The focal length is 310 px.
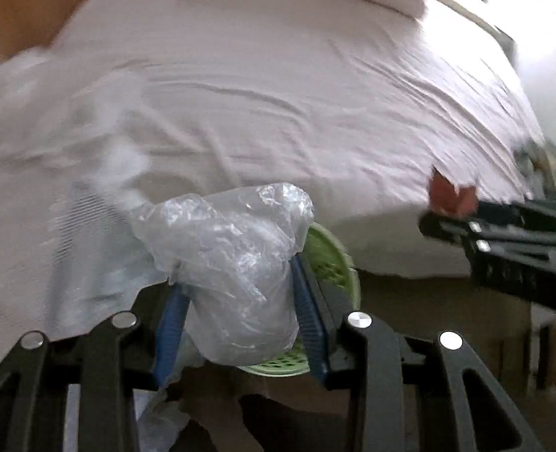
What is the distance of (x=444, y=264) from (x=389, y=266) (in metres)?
0.214

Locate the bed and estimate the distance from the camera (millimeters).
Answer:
(296, 88), 668 millimeters

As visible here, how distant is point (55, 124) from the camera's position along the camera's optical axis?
0.176m

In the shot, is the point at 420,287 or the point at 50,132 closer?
the point at 50,132

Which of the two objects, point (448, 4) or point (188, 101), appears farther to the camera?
point (448, 4)

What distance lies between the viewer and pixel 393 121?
717 mm

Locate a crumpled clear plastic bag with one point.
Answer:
[231, 264]

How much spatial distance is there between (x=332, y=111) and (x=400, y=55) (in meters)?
0.426

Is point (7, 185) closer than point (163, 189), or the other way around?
point (7, 185)

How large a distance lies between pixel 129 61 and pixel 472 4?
78.72 inches

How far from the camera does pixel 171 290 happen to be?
97mm

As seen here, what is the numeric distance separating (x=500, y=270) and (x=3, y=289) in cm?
28.6

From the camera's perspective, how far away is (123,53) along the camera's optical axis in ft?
1.890

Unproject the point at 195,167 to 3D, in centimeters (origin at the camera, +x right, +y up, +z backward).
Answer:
(-14.9, 10.5, -54.5)

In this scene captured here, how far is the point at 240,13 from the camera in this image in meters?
0.717

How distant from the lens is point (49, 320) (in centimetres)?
15.9

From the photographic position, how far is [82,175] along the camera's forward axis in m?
0.186

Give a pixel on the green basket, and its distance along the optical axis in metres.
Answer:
(334,264), 0.561 metres

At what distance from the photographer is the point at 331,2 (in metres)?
0.850

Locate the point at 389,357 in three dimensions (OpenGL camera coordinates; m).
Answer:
(0.029, -0.034, -0.070)
